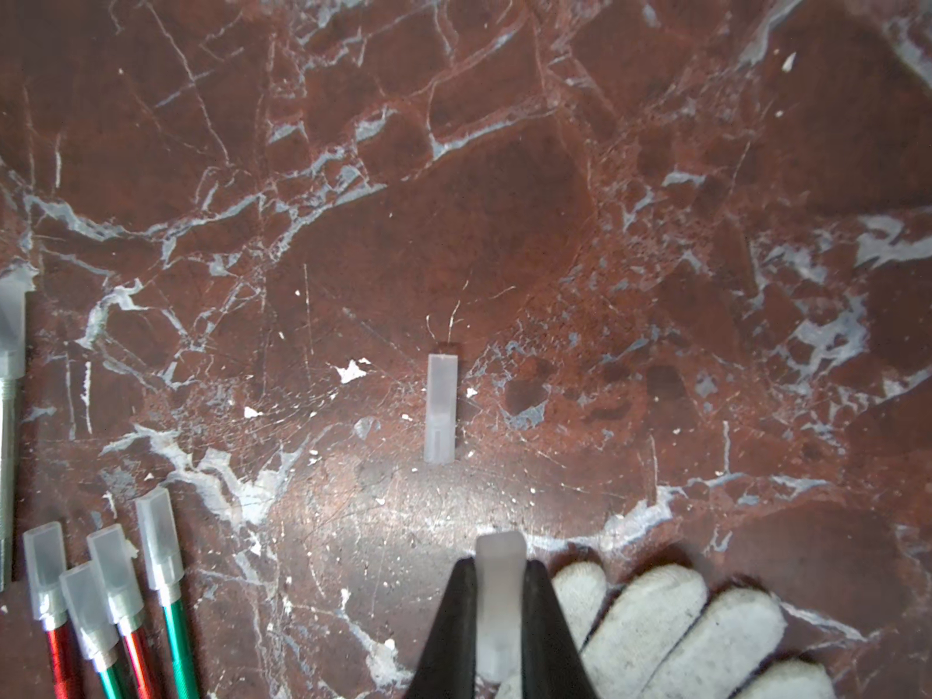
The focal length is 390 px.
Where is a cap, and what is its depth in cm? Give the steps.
Pixel: (44, 549)
Edges: (41, 525), (54, 626)
Span in pixels = √((54 - 41)² + (626 - 525)²) = 102 px
True span ≈ 4.8 cm
Depth = focal length × true span / span in pixels = 390 × 4.8 / 102 = 18.4 cm
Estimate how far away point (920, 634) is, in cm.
16.0
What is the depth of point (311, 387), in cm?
17.0
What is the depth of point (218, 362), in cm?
17.2
